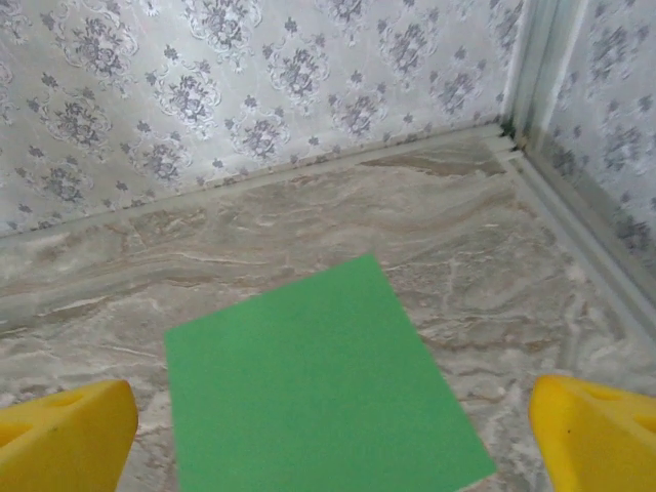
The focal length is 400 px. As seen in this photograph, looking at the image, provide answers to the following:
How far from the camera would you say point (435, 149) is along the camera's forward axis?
0.46 metres

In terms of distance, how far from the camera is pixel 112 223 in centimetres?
45.0

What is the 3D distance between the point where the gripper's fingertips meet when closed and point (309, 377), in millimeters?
221

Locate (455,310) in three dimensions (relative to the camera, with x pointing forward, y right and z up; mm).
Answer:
(325, 103, -52)

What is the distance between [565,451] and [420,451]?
20.3cm

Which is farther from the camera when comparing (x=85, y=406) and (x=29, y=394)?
(x=29, y=394)

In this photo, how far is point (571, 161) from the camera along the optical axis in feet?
1.44

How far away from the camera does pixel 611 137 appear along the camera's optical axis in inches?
14.74

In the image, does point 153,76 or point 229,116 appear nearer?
point 153,76

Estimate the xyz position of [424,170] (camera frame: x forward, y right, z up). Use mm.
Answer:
(438, 104, 83)

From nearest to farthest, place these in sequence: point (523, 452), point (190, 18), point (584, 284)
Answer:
point (523, 452) → point (584, 284) → point (190, 18)

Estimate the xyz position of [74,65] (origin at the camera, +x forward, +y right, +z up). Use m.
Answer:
(0.363, -0.234, 0.166)

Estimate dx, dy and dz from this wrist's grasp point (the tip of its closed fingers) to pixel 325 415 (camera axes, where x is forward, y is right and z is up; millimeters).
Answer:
(191, -4, -85)

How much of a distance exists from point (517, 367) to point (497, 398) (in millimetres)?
29

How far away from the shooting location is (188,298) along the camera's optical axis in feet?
1.21

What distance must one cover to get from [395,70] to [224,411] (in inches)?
14.45

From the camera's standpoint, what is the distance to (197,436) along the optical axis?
287 millimetres

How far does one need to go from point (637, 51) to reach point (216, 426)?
0.45 metres

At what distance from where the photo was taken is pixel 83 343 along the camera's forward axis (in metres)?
0.35

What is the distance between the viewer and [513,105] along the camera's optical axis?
0.48m

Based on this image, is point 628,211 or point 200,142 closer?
point 628,211

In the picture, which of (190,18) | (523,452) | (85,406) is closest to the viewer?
(85,406)

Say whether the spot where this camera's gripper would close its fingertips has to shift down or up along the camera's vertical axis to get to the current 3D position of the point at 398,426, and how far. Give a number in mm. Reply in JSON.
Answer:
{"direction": "down", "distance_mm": 88}

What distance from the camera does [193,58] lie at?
378 millimetres

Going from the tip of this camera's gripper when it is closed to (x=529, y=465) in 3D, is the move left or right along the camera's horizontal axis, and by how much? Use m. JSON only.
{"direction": "right", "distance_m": 0.124}

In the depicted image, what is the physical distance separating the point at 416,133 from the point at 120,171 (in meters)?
0.35

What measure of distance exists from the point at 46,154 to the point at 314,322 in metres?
0.34
